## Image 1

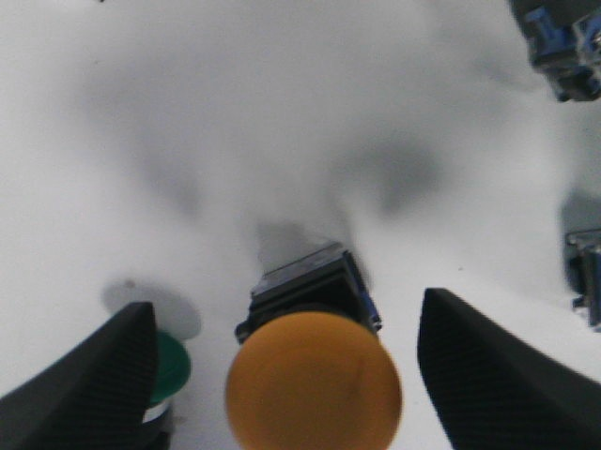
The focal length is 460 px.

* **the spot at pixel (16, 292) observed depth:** 19.2 cm
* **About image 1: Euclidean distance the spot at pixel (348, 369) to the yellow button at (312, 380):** 0.8 cm
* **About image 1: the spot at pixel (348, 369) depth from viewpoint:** 9.8 cm
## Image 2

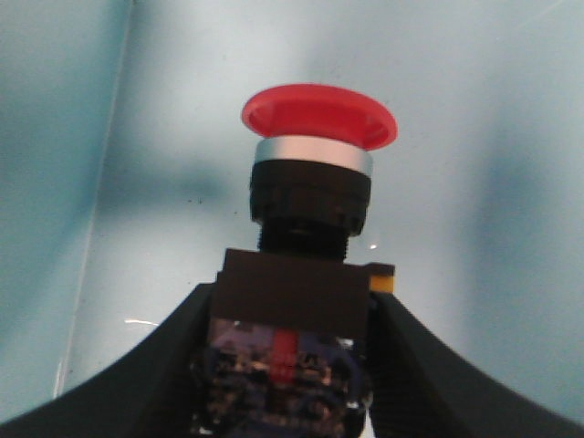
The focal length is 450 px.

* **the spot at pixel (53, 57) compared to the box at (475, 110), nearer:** the spot at pixel (53, 57)
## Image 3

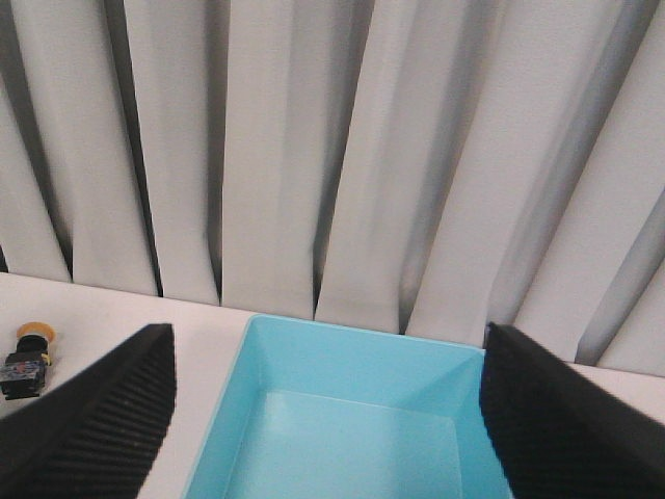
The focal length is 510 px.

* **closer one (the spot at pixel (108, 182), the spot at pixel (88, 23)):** the spot at pixel (88, 23)
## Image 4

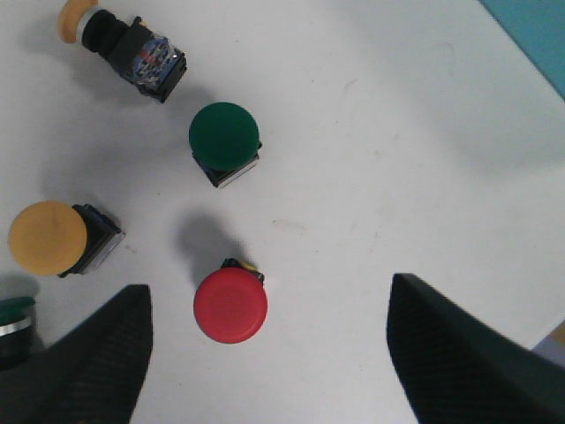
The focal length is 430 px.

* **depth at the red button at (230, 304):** 23.1 cm
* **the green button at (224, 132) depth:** 24.2 cm
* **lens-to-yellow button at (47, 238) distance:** 22.6 cm
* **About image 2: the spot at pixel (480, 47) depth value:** 22.1 cm
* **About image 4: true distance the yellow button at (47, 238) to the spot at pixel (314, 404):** 20.2 cm
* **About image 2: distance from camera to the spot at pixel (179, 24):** 19.9 cm
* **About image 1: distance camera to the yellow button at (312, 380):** 9.9 cm
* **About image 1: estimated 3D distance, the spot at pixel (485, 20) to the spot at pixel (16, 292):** 20.9 cm
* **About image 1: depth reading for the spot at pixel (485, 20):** 16.2 cm
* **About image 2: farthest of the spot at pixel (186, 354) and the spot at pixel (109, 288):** the spot at pixel (109, 288)
